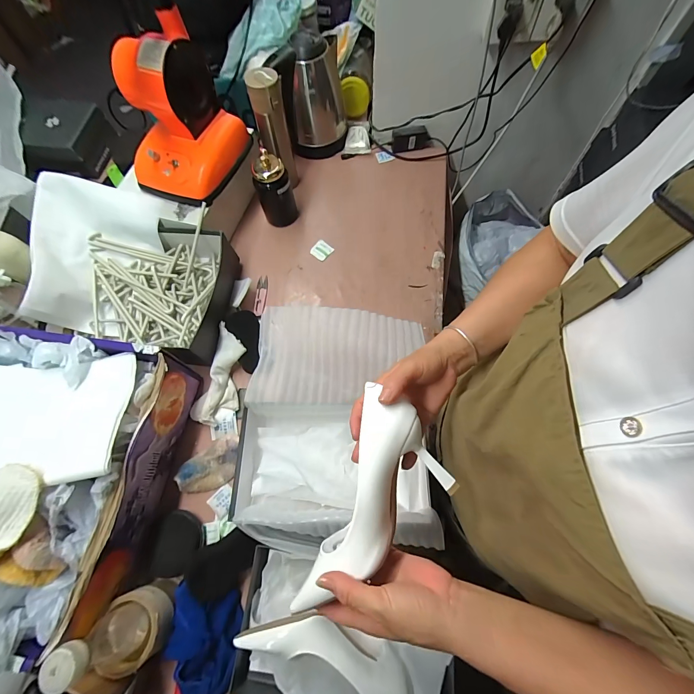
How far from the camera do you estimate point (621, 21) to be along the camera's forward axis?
2.006ft

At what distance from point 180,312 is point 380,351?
16.53 inches

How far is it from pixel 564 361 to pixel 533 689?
248 millimetres

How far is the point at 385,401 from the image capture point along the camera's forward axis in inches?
12.47

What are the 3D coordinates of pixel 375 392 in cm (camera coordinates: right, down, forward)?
(3.0, 4.7, 33.5)

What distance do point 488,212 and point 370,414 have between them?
865 millimetres

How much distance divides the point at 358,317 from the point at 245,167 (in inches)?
18.52

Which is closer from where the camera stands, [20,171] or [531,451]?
[531,451]

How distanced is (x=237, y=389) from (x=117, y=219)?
436 millimetres

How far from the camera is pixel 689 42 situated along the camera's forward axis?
59.7cm

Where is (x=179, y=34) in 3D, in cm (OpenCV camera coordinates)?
(-28.0, -52.1, 53.8)

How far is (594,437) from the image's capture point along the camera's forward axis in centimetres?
21.3

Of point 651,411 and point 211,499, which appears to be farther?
point 211,499

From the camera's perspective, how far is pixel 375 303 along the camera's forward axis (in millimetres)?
694

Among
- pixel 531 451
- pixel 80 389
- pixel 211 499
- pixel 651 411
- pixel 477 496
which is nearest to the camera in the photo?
pixel 651 411

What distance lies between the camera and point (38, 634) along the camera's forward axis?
38.1 centimetres

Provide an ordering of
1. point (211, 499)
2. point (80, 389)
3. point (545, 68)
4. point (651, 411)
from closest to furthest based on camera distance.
point (651, 411)
point (80, 389)
point (211, 499)
point (545, 68)

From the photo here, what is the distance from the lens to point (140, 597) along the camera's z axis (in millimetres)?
458

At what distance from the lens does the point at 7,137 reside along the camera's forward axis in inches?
30.04

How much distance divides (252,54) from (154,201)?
0.416 metres

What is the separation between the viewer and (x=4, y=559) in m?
0.382

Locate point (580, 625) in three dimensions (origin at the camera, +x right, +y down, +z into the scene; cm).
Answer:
(19.5, 23.2, 26.9)
